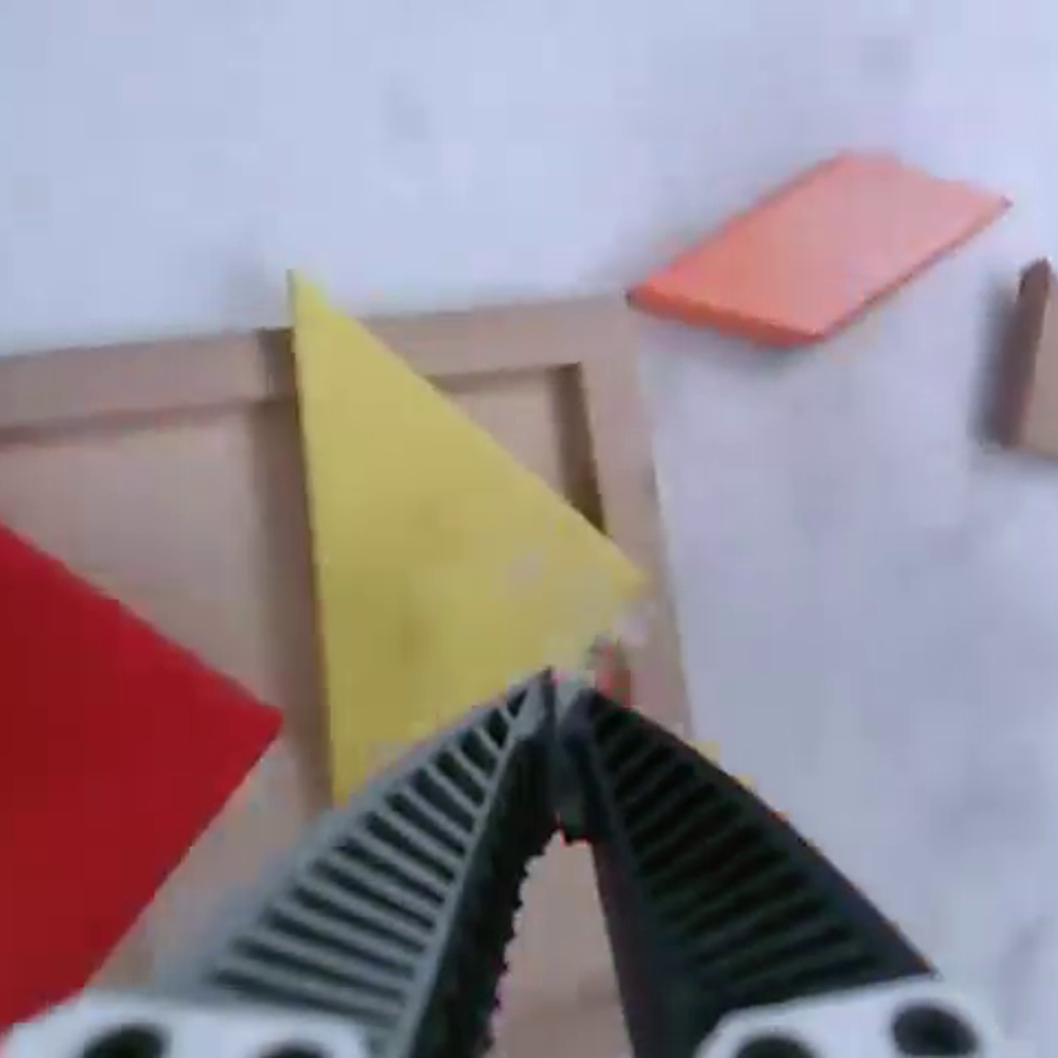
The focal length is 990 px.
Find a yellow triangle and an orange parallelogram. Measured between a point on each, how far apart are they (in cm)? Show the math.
Yellow triangle: pixel (426, 563), depth: about 15.3 cm
Orange parallelogram: pixel (823, 245), depth: about 17.1 cm
Gap across the image: about 8.4 cm
Depth gap = 17.1 - 15.3 = 1.8 cm
Straight-line distance = sqrt(gap across the image^2 + depth gap^2) = sqrt(8.4^2 + 1.8^2) = 8.6 cm
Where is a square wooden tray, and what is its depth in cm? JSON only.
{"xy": [109, 382], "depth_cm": 14.3}
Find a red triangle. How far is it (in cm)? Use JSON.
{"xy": [40, 752], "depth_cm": 14.0}
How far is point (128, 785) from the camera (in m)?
0.143
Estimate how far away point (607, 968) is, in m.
0.163
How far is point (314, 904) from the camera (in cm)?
8.8
